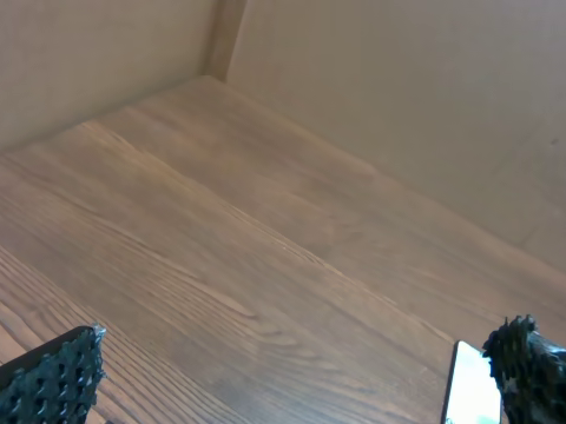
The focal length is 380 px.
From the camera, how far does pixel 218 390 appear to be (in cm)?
43.7

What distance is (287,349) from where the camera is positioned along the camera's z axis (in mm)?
501

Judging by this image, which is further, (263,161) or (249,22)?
(249,22)

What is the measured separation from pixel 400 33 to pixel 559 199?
480 millimetres

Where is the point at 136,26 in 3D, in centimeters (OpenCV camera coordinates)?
(-27.1, -34.3, 70.6)

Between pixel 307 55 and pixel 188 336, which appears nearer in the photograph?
pixel 188 336

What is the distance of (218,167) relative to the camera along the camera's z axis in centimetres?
72.9

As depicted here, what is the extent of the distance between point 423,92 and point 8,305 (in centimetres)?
79.6

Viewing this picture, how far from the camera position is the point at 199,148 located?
2.461 ft

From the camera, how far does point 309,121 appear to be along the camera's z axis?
939mm

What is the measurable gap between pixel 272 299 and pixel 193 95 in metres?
0.555

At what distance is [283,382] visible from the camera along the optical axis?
0.467 metres

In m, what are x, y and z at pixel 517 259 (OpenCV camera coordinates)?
(0.514, 0.105, 0.830)

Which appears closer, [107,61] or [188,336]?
[188,336]

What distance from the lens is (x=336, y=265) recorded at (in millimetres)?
640

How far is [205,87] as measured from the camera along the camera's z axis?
93.4 cm

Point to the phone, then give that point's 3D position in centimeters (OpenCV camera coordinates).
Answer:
(473, 383), at (27.8, 25.0, 55.1)

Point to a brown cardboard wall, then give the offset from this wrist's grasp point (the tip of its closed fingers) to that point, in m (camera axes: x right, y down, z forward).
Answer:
[439, 94], offset (0.325, -0.278, 0.697)

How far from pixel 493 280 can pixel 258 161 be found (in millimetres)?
523
